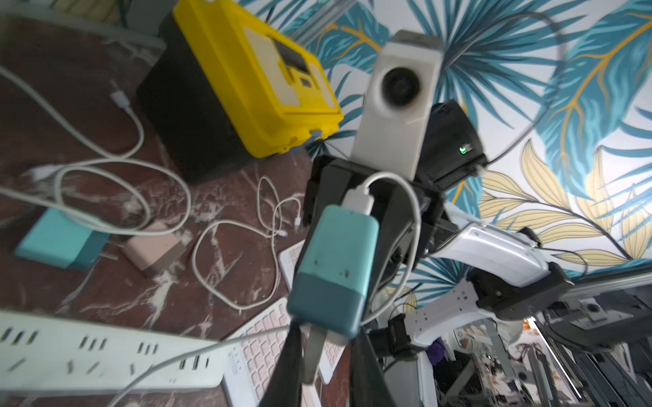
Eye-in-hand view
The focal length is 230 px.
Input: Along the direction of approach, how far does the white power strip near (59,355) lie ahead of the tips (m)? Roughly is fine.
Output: about 0.04 meters
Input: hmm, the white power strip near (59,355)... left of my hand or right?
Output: left
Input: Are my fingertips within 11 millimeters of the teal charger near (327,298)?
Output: no
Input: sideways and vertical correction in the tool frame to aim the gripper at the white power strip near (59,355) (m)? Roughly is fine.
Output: 0.20 meters left and 0.08 meters down
